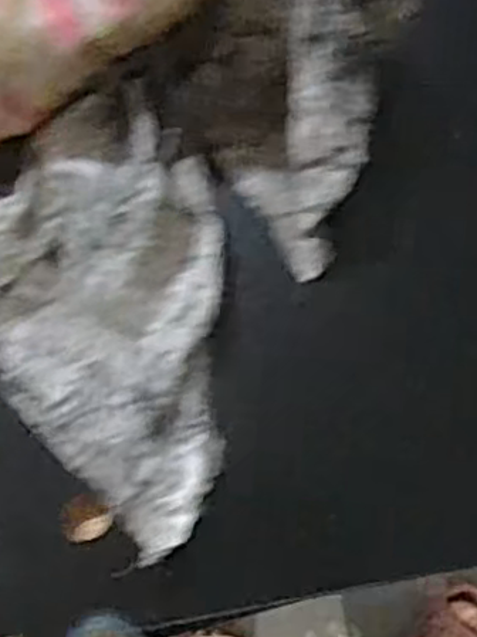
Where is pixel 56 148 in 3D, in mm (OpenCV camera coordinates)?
(-61, -56, 303)

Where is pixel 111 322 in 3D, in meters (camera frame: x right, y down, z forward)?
(-0.045, 0.002, 0.319)

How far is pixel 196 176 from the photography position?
1.040 ft

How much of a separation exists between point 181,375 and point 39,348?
53mm

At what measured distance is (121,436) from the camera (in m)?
0.300

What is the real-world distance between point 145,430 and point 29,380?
0.151ft

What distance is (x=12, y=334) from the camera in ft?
1.039

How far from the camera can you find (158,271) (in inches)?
12.40

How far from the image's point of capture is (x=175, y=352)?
304 mm

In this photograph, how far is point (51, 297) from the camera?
1.033 feet

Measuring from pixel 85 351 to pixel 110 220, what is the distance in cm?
4.8

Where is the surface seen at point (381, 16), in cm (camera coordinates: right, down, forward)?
(4.5, -9.5, 29.1)

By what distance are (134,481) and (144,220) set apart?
8.7cm

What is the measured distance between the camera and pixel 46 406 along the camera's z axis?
1.017 feet

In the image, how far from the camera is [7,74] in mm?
284

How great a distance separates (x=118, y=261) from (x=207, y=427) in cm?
6.4

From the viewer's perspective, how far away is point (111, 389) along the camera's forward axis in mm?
309
